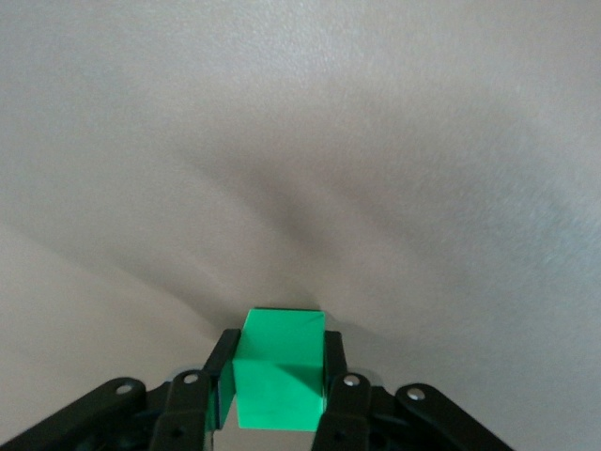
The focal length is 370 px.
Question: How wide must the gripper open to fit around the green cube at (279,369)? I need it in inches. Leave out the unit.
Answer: 1.3

